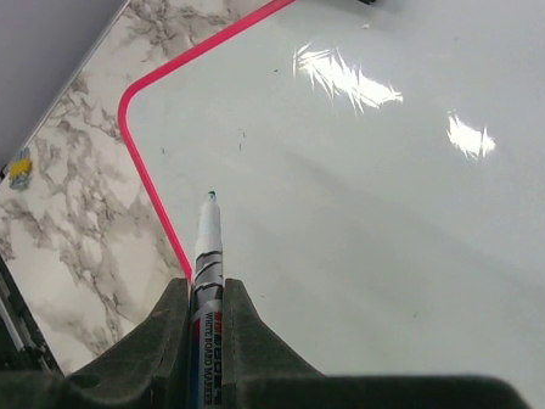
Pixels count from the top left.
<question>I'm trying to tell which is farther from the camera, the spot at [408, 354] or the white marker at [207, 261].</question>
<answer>the spot at [408, 354]</answer>
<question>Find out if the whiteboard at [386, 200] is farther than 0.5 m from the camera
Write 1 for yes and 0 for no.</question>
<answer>0</answer>
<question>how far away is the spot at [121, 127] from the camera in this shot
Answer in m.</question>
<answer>0.306 m</answer>
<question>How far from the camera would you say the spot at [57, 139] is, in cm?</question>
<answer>58.7 cm</answer>
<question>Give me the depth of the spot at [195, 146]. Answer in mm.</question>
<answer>295 mm</answer>
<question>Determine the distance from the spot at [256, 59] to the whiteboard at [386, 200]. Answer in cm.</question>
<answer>10.7 cm</answer>
